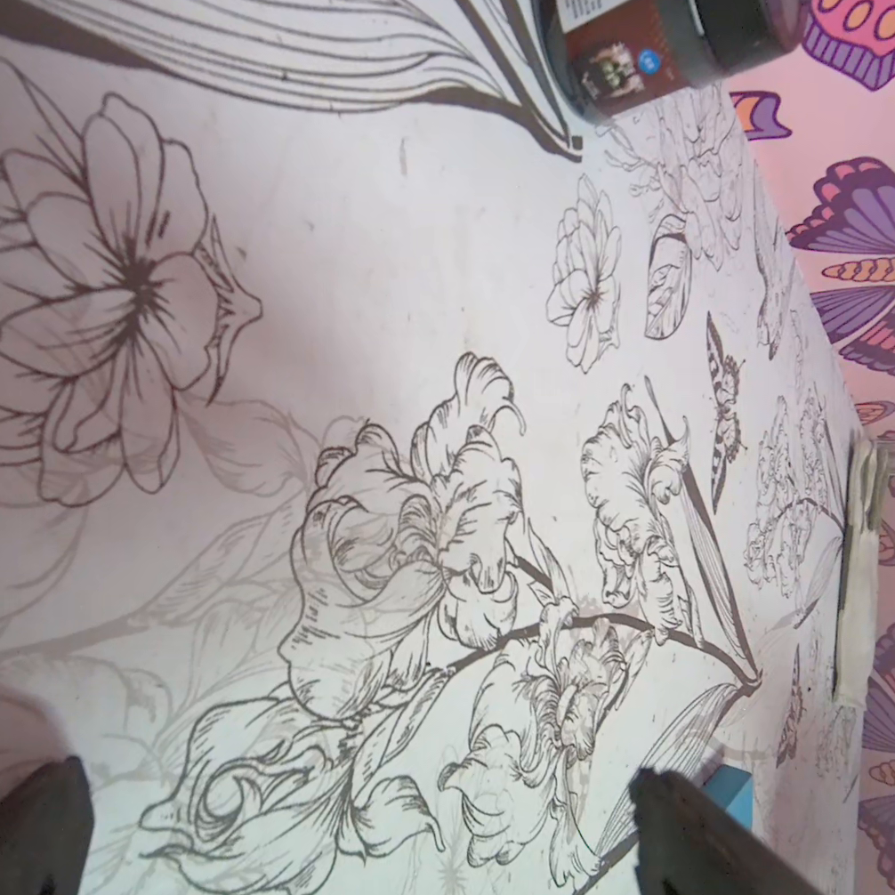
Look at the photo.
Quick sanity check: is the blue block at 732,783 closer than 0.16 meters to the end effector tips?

No

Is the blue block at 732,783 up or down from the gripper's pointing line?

The gripper should go down.

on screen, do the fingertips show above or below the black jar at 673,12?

In the 2D image, the fingertips are below the black jar at 673,12.

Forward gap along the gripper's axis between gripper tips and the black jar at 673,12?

That'd be 13.8 centimeters.

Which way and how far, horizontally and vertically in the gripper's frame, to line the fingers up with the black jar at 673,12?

You'd move 8.3 centimeters right and 11.8 centimeters up.

